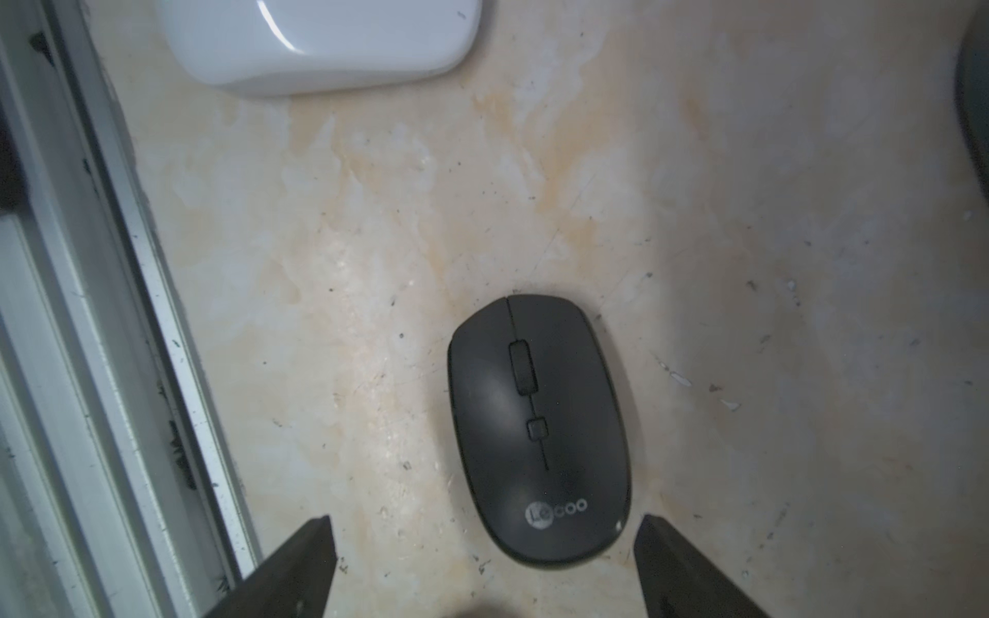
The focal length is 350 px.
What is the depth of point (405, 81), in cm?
12.0
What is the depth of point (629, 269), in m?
0.13
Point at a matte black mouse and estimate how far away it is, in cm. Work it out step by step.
Location: (537, 419)
Endpoints: (460, 449), (618, 411)
Span in the image = √((618 − 460)² + (449 − 411)²) = 163 px
True span ≈ 5.4 cm
Distance = focal length × true span / span in the image = 350 × 5.4 / 163 = 11.6 cm
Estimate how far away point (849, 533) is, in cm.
13.6
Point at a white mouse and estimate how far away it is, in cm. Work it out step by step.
Location: (259, 48)
Endpoints: (170, 47), (470, 47)
Span in the image = 470 − 170 = 300 px
True span ≈ 9.4 cm
Distance = focal length × true span / span in the image = 350 × 9.4 / 300 = 11.0 cm
